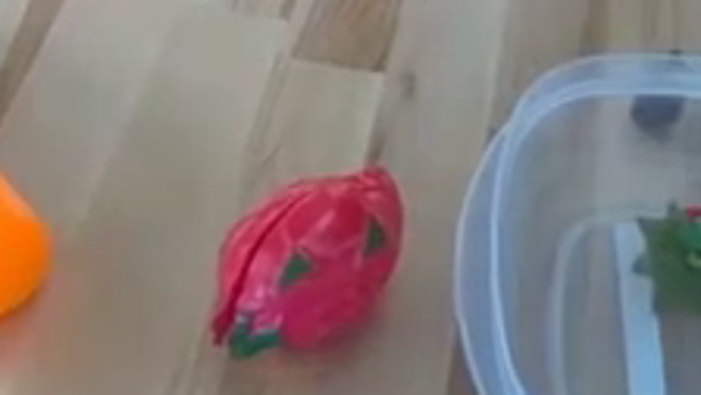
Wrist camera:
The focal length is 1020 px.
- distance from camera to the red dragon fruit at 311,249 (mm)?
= 302
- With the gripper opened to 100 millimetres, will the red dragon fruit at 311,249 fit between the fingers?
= yes
